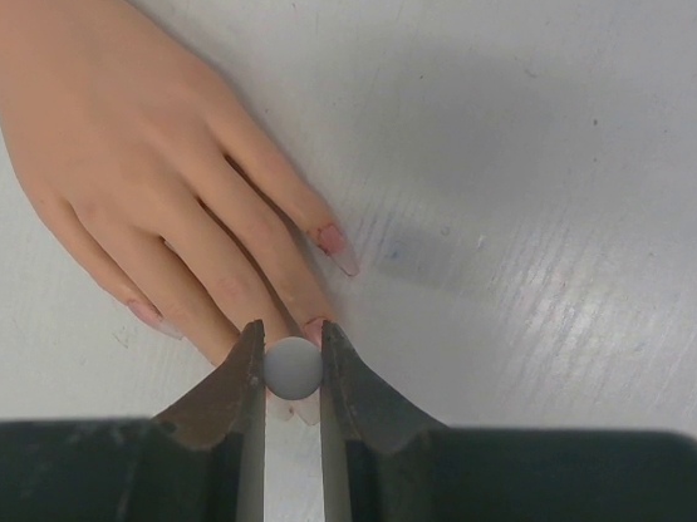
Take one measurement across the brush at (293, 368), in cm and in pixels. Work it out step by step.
Actual size: about 1.6 cm
Edges: (293, 336), (293, 400)
Size in pixels = 400 - 336 = 64 px
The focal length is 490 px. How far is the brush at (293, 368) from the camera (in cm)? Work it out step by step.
Depth = focal length * actual size / size in pixels = 490 * 1.6 / 64 = 12.2 cm
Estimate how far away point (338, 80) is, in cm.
16.9
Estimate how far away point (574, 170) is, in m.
0.15
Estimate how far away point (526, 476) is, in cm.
3.2
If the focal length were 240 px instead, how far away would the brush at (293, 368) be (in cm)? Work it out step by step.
Depth = focal length * actual size / size in pixels = 240 * 1.6 / 64 = 6.0 cm
